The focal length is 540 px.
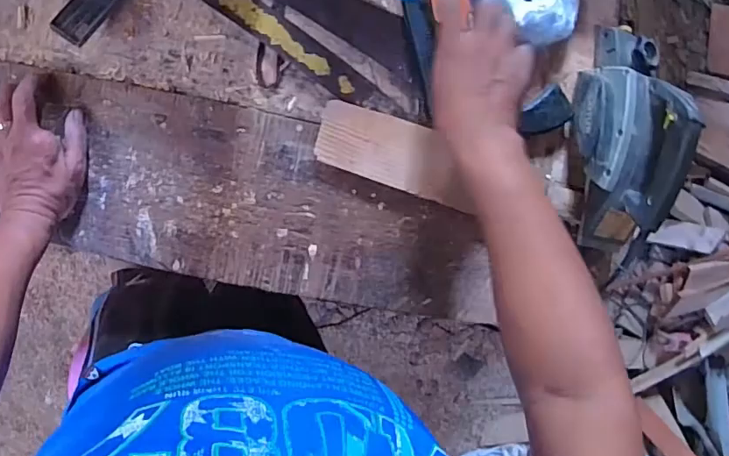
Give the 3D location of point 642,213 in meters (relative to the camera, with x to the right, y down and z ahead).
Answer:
(0.325, -0.007, 0.563)

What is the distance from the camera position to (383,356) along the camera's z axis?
1438mm

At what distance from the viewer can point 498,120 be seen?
1.503 ft

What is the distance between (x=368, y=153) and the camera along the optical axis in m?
0.55

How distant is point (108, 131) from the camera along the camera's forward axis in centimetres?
49.5

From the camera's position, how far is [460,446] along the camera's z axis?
153.5cm

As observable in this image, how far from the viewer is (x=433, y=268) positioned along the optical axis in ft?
2.01

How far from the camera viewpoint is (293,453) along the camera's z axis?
258mm

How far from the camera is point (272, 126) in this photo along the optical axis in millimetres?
539

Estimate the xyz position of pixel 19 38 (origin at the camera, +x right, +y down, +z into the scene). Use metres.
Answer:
(-0.355, -0.199, 0.454)

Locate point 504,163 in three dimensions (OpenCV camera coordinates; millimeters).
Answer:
(122, -52, 453)

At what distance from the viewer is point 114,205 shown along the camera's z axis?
0.51 metres
